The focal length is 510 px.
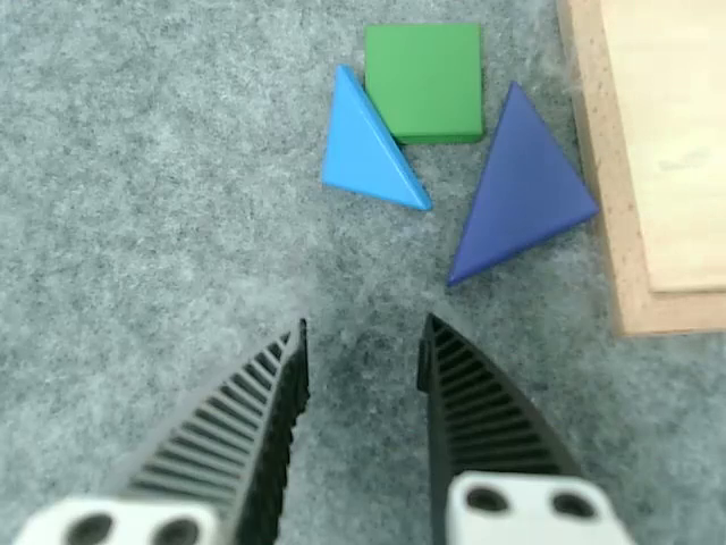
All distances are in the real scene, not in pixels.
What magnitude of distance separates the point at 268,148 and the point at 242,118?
14 millimetres

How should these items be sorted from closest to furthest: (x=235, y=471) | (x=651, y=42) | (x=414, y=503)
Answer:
(x=235, y=471) < (x=414, y=503) < (x=651, y=42)

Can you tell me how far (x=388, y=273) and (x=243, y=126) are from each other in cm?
6.9

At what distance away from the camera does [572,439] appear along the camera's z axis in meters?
0.142

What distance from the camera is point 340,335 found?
0.150 meters

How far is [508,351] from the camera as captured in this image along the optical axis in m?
0.147

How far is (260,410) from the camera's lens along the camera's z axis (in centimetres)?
10.0

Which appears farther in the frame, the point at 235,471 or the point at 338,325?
the point at 338,325

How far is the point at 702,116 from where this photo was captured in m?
0.152

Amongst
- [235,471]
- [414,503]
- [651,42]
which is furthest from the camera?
[651,42]

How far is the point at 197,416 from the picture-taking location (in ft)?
0.324

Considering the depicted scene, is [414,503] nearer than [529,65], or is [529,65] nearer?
[414,503]

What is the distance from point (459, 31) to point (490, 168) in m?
0.045

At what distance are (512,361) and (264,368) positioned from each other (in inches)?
2.81

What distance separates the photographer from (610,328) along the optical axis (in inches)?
5.76

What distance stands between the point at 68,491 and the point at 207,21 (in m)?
0.156

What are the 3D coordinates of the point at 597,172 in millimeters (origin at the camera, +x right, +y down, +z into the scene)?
(68, -31, 149)

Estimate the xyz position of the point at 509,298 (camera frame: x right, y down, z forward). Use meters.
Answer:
(0.043, 0.006, 0.150)

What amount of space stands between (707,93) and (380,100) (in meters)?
0.098

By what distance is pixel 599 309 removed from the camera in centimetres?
14.8

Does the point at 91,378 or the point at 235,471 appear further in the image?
the point at 91,378

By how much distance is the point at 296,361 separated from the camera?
0.119 metres

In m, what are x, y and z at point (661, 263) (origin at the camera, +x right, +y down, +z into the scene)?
(0.084, -0.004, 0.144)
